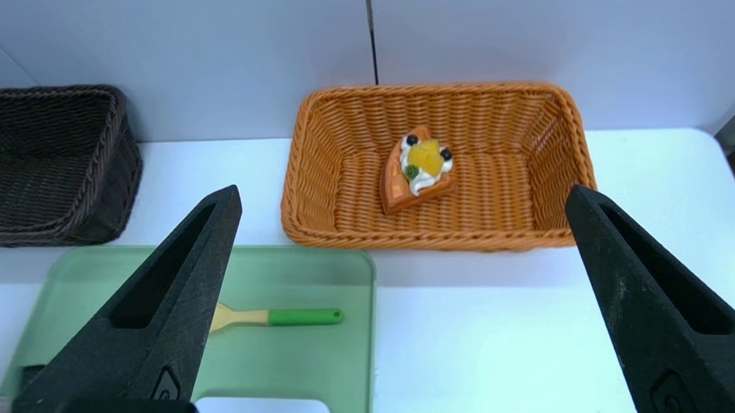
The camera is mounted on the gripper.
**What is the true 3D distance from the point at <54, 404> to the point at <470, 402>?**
About 389 millimeters

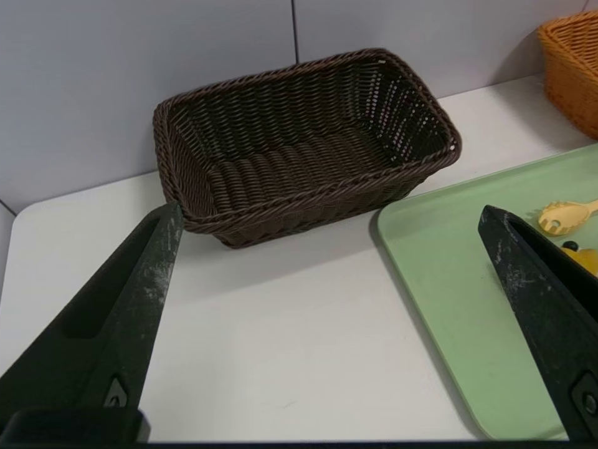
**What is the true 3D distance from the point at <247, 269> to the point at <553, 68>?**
About 477 millimeters

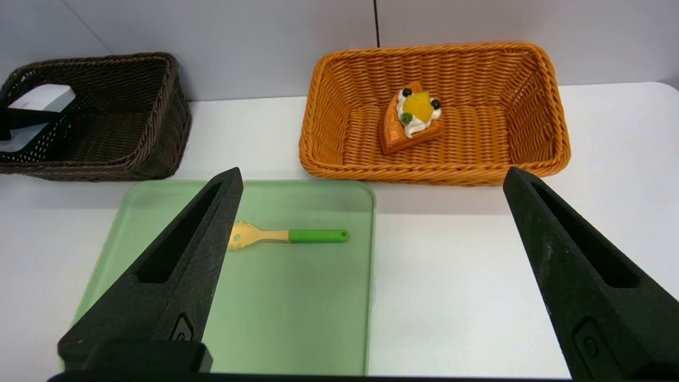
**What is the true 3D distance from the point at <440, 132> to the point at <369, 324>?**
About 259 millimeters

